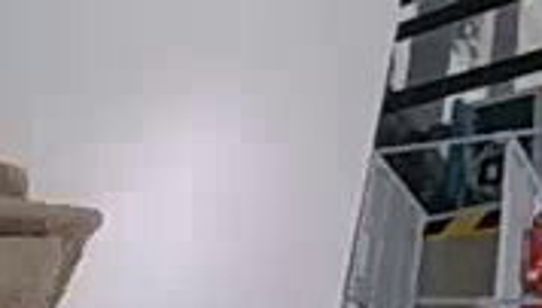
Point (181, 205) has a depth from the camera of 37 centimeters.
Measured in 3D, the distance from point (181, 205) to point (330, 4) is 26 centimeters.
The estimated distance from point (309, 138) to point (534, 279) is 154 centimeters.
In this image, the depth of point (7, 53) is roughly 30 centimeters.
